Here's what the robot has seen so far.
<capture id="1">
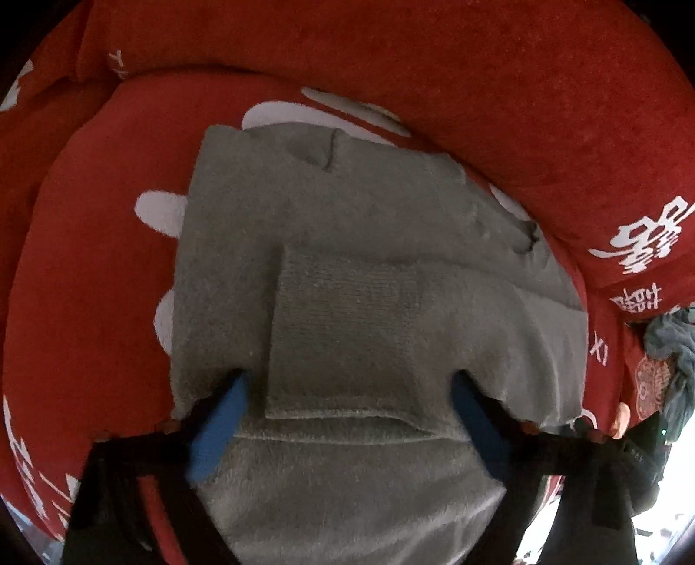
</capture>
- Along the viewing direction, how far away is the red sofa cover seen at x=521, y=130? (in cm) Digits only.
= 13.9
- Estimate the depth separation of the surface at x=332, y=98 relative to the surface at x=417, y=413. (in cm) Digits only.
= 3.7
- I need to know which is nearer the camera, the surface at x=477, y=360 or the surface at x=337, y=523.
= surface at x=337, y=523
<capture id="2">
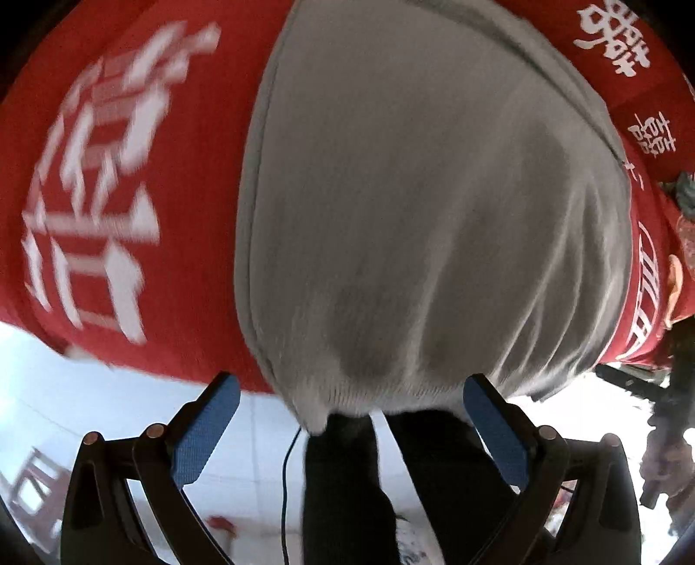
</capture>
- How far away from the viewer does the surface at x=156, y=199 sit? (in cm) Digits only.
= 10.7
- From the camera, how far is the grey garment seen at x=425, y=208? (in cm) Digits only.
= 12.0
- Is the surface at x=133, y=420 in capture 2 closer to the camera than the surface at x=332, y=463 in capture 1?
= No.
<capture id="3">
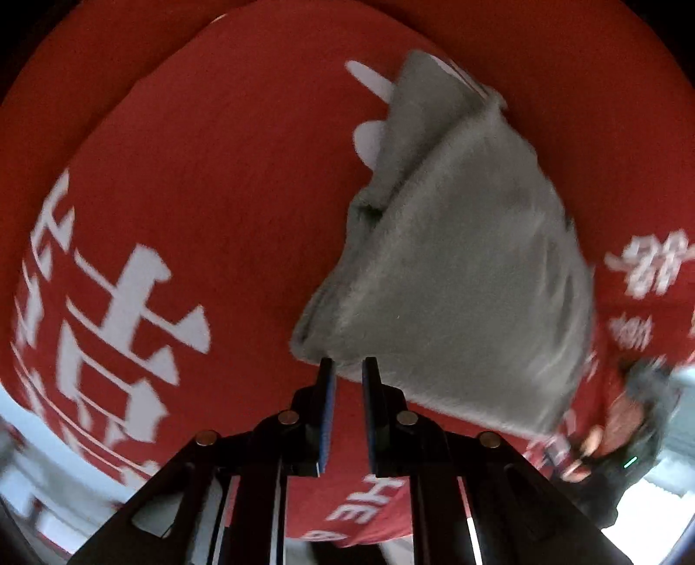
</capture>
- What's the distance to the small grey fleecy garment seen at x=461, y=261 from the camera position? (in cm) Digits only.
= 17.1
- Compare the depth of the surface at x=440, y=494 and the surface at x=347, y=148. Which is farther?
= surface at x=347, y=148
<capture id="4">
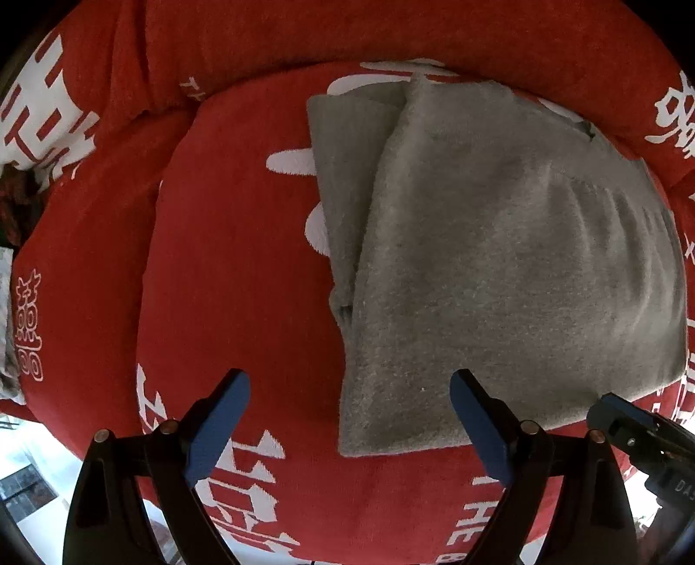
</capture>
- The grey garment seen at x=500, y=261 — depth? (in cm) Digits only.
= 15.3
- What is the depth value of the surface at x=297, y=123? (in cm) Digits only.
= 19.3
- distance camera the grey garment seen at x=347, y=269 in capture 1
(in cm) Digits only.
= 14.3
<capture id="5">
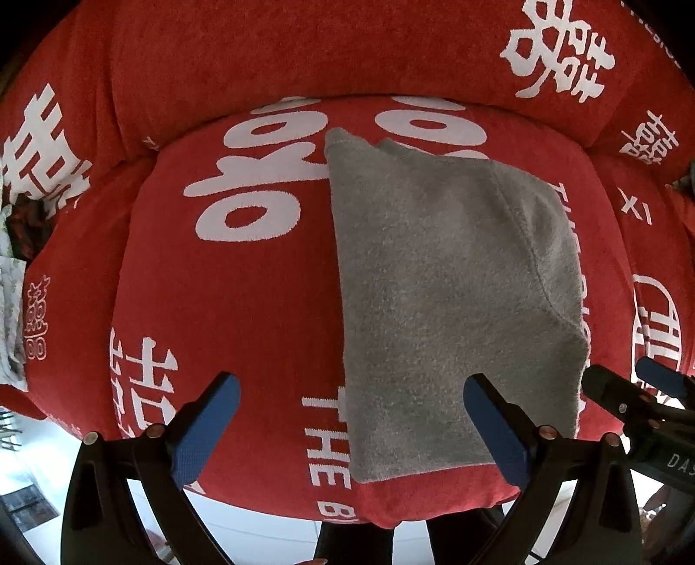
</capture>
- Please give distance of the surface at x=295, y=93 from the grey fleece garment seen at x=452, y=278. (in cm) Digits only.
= 31.0
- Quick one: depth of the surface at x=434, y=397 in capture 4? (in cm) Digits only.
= 15.1
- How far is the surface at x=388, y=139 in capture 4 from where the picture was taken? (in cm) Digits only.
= 15.1
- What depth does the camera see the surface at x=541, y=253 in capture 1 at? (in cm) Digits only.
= 24.4
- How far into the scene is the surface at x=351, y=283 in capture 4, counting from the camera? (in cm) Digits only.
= 15.5
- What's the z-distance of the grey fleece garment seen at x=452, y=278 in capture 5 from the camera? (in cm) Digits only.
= 17.1
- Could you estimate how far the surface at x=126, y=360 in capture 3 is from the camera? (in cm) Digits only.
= 11.1
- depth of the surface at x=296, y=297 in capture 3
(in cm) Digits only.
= 14.5
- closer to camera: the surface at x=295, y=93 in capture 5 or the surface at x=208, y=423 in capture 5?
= surface at x=208, y=423 in capture 5
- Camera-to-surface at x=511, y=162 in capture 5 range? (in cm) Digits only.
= 25.5
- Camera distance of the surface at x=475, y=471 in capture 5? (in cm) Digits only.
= 19.4
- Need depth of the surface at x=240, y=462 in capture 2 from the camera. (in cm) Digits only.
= 74.2
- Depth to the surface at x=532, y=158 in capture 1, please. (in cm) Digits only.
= 16.1
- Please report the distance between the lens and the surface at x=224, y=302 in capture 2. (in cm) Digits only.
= 13.0
